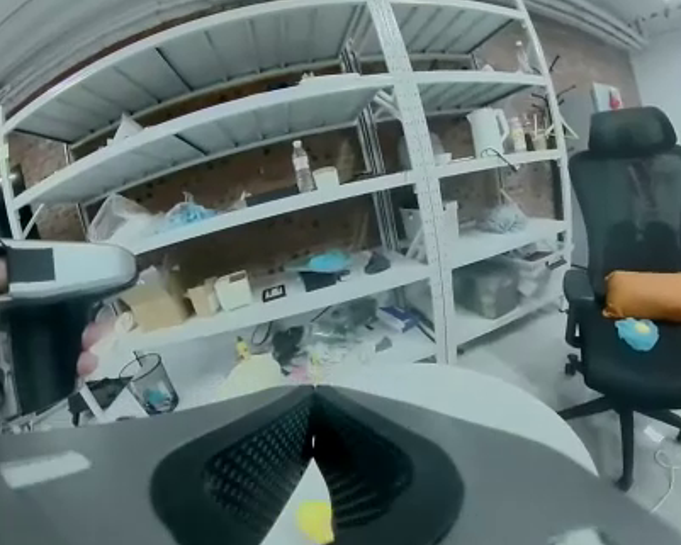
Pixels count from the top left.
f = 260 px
measured depth of the spot at 123,231 ... 36.9 inches
deeper of the spot at 179,282 and the spot at 551,274 ... the spot at 551,274
the spot at 97,292-to-spot at 124,116 depth gap ... 30.8 inches
shallower of the spot at 471,191 and the spot at 158,335 ... the spot at 158,335
the spot at 123,231–the spot at 97,292 distance ... 48.1 inches
the spot at 179,282 ↔ the spot at 124,116 distance ... 35.5 inches
